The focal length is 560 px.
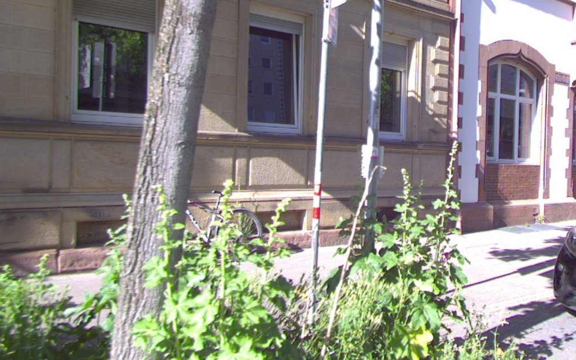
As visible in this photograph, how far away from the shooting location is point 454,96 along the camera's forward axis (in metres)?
10.3

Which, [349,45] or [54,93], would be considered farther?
[54,93]

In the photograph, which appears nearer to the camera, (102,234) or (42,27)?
(102,234)

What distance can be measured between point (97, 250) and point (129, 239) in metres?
0.38

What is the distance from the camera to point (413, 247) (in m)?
8.63

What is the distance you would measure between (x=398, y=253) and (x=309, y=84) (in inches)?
111

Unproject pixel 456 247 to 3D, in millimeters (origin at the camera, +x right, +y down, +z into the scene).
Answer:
(2731, 1045, 8711)

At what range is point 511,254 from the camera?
26.8 ft

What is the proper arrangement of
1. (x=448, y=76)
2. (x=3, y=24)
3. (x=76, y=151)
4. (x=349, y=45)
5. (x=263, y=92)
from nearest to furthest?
1. (x=3, y=24)
2. (x=76, y=151)
3. (x=349, y=45)
4. (x=448, y=76)
5. (x=263, y=92)

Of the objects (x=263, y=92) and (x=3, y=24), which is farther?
(x=263, y=92)

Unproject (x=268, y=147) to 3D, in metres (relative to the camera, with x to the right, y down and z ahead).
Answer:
(-0.26, -0.46, 8.20)

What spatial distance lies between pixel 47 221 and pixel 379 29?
459cm

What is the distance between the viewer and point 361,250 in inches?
324

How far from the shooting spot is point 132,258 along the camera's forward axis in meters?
7.09

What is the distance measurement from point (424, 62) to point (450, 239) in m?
3.11

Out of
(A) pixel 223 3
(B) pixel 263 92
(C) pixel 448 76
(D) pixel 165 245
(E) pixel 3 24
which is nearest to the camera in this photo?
(A) pixel 223 3

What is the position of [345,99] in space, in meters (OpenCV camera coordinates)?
(0.95, -1.25, 8.93)

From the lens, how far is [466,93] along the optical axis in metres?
10.6

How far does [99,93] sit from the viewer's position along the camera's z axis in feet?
36.9

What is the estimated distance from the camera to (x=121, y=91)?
1025 cm

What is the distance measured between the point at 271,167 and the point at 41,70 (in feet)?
21.5

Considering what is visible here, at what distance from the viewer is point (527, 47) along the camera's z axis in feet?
37.9

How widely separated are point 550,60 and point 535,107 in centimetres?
106
